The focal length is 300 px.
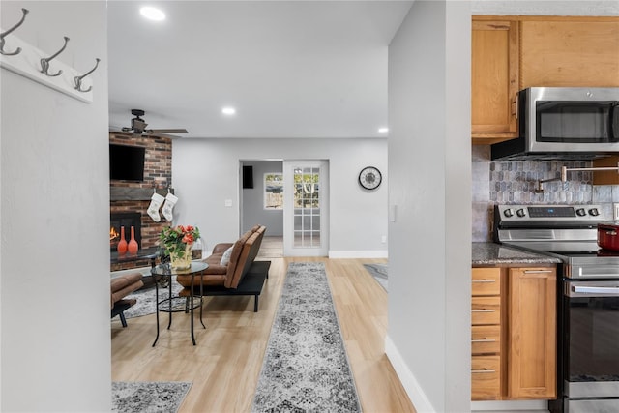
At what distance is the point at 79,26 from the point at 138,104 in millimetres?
3396

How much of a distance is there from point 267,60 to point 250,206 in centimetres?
741

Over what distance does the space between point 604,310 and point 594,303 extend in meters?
0.08

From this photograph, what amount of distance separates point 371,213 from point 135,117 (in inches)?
181

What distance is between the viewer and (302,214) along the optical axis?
660 centimetres

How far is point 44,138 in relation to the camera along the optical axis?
3.04 feet

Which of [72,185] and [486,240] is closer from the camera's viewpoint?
[72,185]

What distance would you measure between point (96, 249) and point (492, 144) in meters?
2.56

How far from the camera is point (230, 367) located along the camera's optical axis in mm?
2301

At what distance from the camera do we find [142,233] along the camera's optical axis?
5.72 m

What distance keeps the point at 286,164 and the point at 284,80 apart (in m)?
3.33

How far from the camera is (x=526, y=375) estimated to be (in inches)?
69.5

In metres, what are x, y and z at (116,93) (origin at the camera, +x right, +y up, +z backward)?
(-2.31, 1.36, -3.63)

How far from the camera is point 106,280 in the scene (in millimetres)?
1247

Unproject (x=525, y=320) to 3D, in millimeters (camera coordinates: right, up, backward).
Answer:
(1252, -661, -1756)

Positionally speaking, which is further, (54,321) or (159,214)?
(159,214)

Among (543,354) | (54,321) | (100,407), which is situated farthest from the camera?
(543,354)

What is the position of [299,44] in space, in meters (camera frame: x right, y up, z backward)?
(-0.08, 1.31, -2.44)

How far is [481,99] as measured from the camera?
1940 millimetres

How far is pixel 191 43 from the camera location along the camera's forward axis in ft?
7.98

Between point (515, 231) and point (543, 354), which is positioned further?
point (515, 231)

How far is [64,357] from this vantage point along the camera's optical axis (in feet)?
3.26

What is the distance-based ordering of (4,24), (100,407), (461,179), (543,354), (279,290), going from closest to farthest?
(4,24), (100,407), (461,179), (543,354), (279,290)
